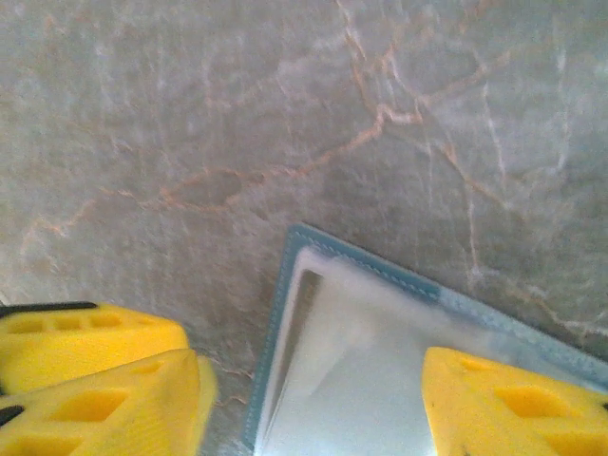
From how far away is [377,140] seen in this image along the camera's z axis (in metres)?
0.116

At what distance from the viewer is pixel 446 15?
9.9cm

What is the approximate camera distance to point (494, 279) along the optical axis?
0.099 meters

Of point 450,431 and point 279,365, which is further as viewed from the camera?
point 279,365

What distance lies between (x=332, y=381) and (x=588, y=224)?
8.9 cm

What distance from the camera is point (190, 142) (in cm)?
17.4

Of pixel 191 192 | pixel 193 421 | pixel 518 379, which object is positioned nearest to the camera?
pixel 518 379

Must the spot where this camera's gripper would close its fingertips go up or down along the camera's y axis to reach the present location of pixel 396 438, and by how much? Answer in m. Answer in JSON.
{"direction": "down", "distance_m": 0.031}

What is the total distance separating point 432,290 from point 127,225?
0.597ft

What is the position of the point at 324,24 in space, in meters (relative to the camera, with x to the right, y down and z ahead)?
(0.006, -0.067, 0.123)

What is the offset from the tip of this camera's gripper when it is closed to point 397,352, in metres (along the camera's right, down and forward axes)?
(0.027, 0.003, 0.018)

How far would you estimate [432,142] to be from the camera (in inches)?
4.15

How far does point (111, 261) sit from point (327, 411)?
177mm

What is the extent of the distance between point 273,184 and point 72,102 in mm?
191

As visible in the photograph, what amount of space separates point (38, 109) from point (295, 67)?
26.1 centimetres

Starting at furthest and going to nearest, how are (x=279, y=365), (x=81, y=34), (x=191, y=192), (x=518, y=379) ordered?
(x=81, y=34) → (x=191, y=192) → (x=279, y=365) → (x=518, y=379)

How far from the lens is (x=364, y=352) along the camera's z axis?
0.118 m

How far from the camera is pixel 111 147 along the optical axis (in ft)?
0.726

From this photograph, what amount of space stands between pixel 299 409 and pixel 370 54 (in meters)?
0.126

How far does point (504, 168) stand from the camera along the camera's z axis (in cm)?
9.5

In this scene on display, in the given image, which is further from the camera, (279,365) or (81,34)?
(81,34)

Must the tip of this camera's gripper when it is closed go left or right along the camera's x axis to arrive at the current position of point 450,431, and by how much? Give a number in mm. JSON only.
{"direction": "right", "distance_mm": 29}

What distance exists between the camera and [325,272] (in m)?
0.126

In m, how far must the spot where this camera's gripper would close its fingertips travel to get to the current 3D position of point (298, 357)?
0.045

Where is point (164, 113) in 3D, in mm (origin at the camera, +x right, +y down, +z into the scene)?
(-71, -55, 184)

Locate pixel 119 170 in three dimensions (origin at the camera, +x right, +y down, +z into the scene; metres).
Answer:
(-0.112, -0.032, 0.219)

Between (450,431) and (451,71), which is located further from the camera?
(451,71)
